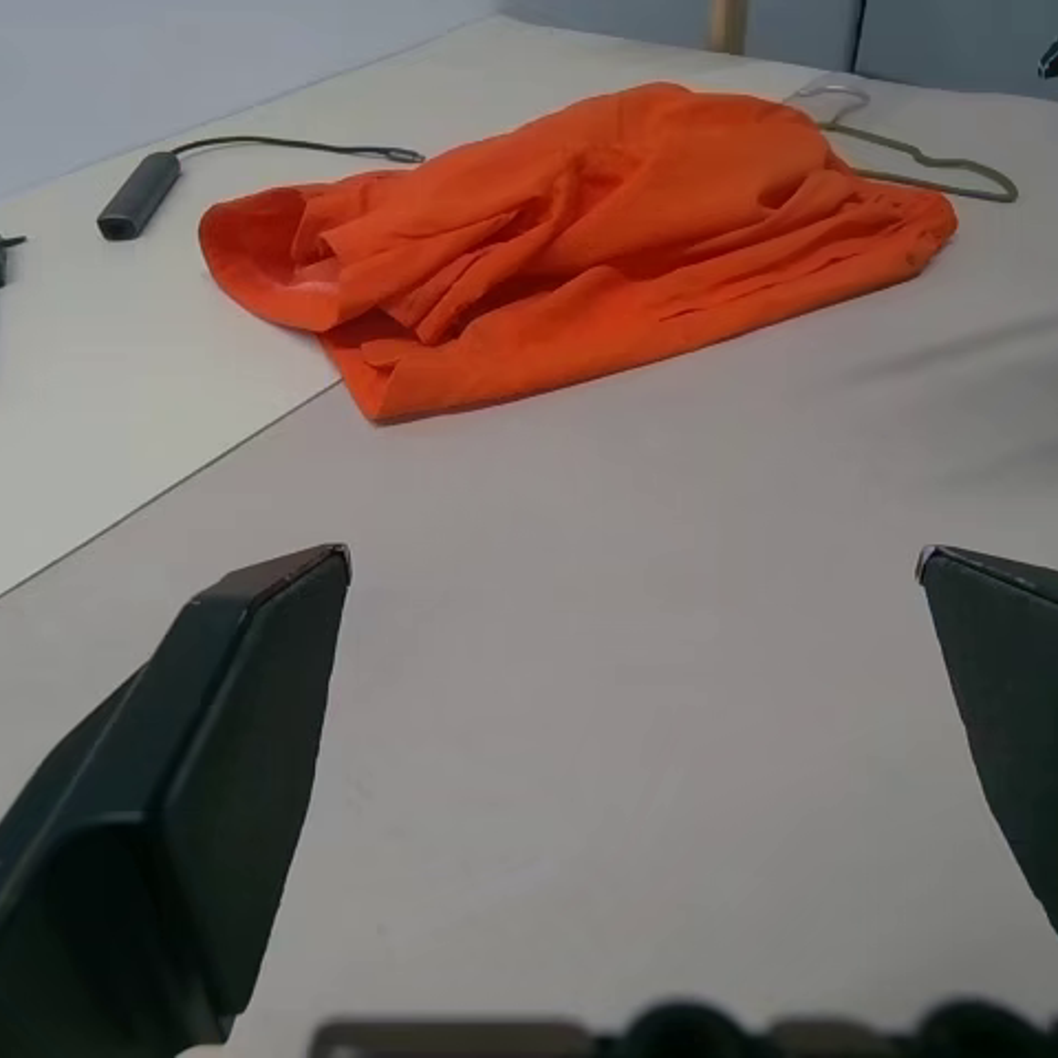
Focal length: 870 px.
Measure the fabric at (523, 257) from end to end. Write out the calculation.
Actual span ≈ 32.8 cm
Endpoints: (286, 325), (848, 165)
Span in pixels = √((848 - 286)² + (325 - 165)²) = 584 px
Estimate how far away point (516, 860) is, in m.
0.229
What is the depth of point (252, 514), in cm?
34.2
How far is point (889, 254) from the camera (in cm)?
45.8
